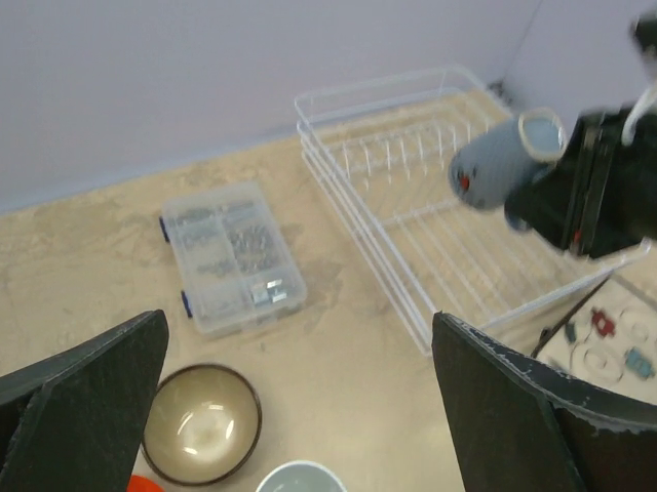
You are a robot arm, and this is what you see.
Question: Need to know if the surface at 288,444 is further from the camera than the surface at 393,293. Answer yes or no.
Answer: no

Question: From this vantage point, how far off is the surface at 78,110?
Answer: 55.9 cm

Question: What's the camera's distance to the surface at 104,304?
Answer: 53.2 cm

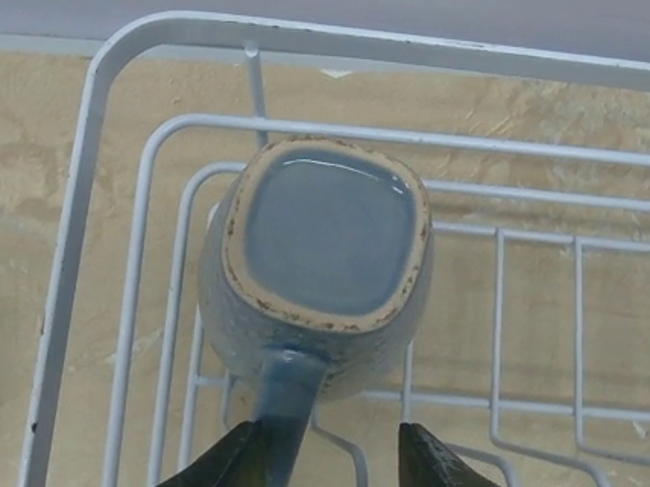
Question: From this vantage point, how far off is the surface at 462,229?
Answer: 25.8 cm

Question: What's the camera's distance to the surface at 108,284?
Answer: 25.2 cm

